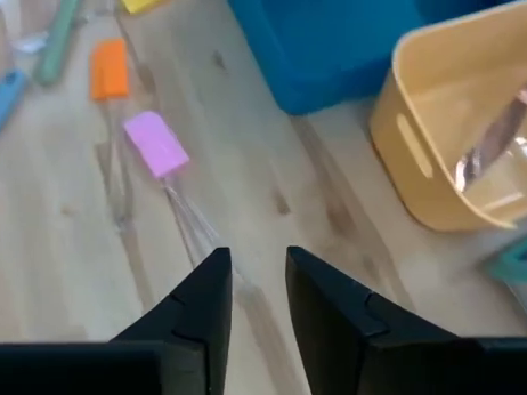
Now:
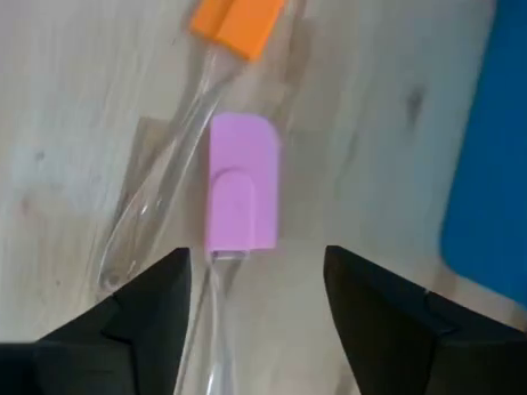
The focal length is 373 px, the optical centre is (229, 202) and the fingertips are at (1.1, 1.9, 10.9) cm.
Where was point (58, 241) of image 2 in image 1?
[88, 219]
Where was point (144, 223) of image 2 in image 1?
[122, 189]
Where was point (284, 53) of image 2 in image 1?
[139, 81]
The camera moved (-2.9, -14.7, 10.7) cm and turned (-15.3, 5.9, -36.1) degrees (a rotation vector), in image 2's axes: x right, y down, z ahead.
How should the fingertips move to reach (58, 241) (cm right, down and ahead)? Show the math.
Match in image 1: (88, 219)
Lens distortion: small
Corrected for the turn = (88, 219) rotated by (15.3, -5.9, 36.1) degrees = (87, 14)
Shift in y = 14 - 241 = -227 px
Pixels from centre = 14 - 202 = -188 px
Depth = (focal length * move down - pixels from centre * move ahead) / shift = (373 * (-14.7) - (-188) * 10.7) / (-227) = (-5483.1 - (-2011.6)) / (-227) = -3471.5 / (-227) = 15.3 cm
Right of the camera = (x - centre x) * depth / focal length = (58 - 229) * 15.3 / 373 = -7.0 cm
Down from the camera = (y - centre y) * depth / focal length = (241 - 202) * 15.3 / 373 = 1.6 cm
From the fingertips = (right, down, depth) - fingertips = (-7.0, 1.6, 15.3) - (1.1, 1.9, 10.9) = (-8.1, -0.3, 4.4) cm
Is that point where the fingertips would close? no
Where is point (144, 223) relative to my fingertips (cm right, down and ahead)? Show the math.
Match in image 1: (122, 189)
Lens distortion: small
Corrected for the turn = (122, 189) rotated by (15.3, -5.9, 36.1) degrees = (136, 9)
Shift in y = 9 - 223 = -214 px
Pixels from centre = 9 - 202 = -193 px
Depth = (focal length * move down - pixels from centre * move ahead) / shift = (373 * (-14.7) - (-193) * 10.7) / (-214) = (-5483.1 - (-2065.1)) / (-214) = -3418 / (-214) = 16.0 cm
Right of the camera = (x - centre x) * depth / focal length = (144 - 229) * 16.0 / 373 = -3.6 cm
Down from the camera = (y - centre y) * depth / focal length = (223 - 202) * 16.0 / 373 = 0.9 cm
From the fingertips = (right, down, depth) - fingertips = (-3.6, 0.9, 16.0) - (1.1, 1.9, 10.9) = (-4.7, -1.0, 5.1) cm
Is that point where the fingertips would close? no
